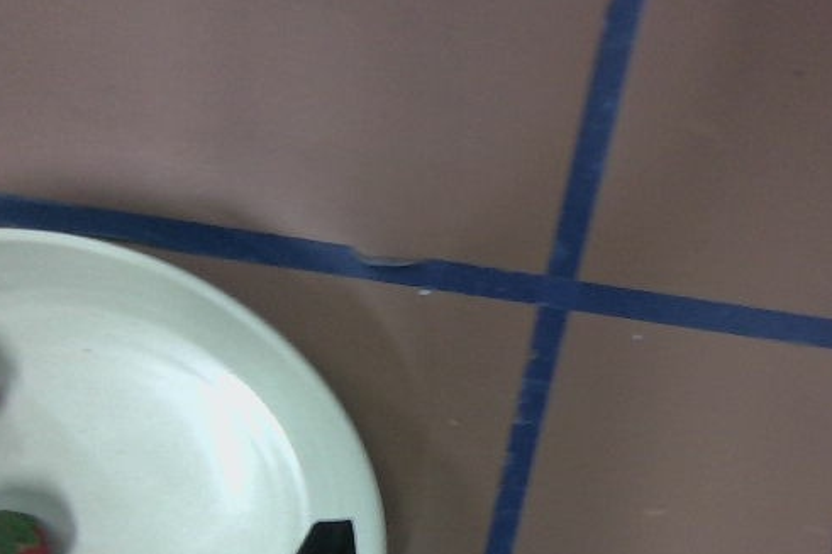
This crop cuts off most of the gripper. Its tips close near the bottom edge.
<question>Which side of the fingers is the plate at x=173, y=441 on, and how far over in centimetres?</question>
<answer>left: 12.8</answer>
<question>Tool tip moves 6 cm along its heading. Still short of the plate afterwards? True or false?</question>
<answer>True.</answer>
